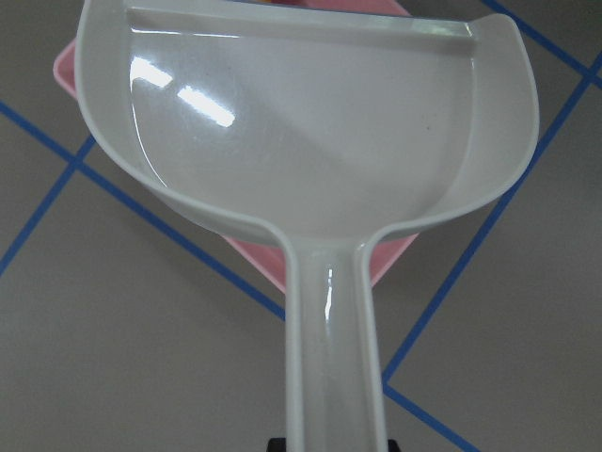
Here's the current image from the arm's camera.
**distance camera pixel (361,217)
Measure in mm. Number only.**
235

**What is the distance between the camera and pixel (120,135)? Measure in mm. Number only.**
210

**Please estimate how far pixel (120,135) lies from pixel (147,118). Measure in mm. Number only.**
30

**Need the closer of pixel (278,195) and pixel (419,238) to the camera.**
pixel (278,195)

